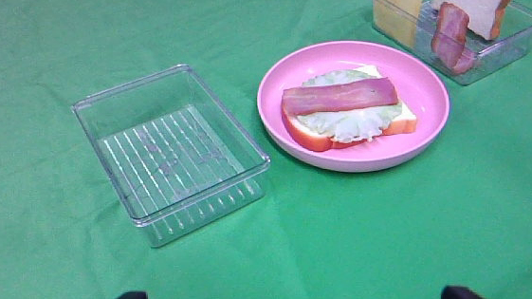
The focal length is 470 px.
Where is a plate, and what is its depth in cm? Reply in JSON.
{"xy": [420, 86], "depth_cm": 54.9}
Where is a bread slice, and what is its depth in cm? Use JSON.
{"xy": [483, 6], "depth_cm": 62.0}
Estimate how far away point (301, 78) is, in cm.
57.4
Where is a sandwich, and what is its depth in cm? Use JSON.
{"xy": [346, 107], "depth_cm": 50.9}
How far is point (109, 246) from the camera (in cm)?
43.0
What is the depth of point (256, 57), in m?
0.625
